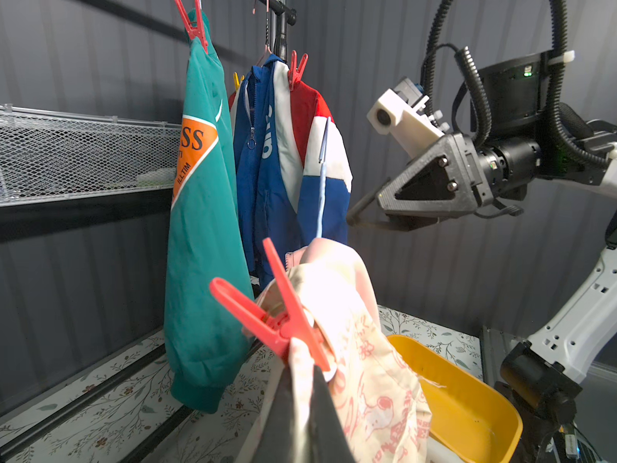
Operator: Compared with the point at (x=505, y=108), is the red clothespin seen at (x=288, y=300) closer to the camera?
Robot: yes
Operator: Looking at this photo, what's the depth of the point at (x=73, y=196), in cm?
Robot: 37.0 cm
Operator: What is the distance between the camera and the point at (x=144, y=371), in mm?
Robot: 526 mm
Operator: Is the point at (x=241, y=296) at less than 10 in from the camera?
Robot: yes
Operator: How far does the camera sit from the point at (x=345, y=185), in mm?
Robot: 414 mm
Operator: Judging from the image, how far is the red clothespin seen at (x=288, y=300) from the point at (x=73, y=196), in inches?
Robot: 17.3 in
